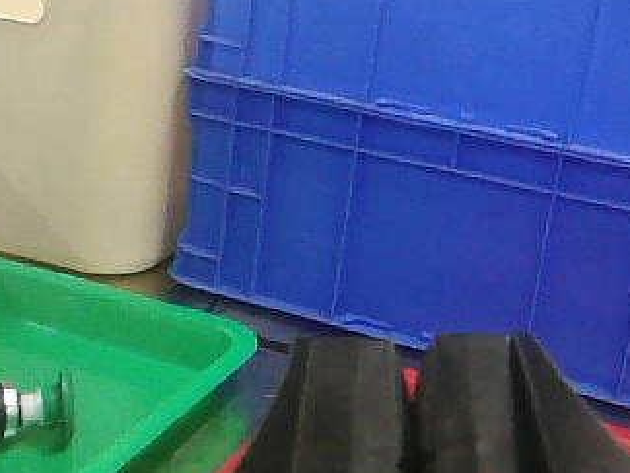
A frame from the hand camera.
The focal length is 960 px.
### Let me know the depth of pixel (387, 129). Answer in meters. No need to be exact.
0.63

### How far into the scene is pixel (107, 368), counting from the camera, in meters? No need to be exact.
0.60

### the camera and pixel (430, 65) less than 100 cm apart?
Yep.

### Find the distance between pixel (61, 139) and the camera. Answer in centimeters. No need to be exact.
69

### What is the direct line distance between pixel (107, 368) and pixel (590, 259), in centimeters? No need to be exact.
30

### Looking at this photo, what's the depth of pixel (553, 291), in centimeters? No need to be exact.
62

